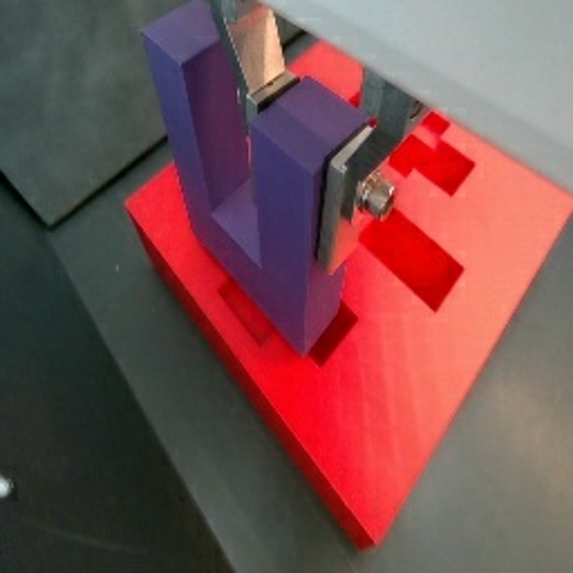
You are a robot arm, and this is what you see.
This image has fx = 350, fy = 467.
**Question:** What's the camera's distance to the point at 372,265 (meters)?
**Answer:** Roughly 0.223m.

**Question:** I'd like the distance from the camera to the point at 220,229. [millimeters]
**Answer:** Roughly 193mm.

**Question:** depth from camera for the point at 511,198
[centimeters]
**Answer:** Roughly 24.0cm.

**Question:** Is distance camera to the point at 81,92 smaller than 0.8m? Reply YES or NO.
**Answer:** YES.

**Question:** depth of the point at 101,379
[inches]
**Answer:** Roughly 9.1in.

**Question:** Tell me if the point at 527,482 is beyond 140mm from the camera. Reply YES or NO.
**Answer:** YES.

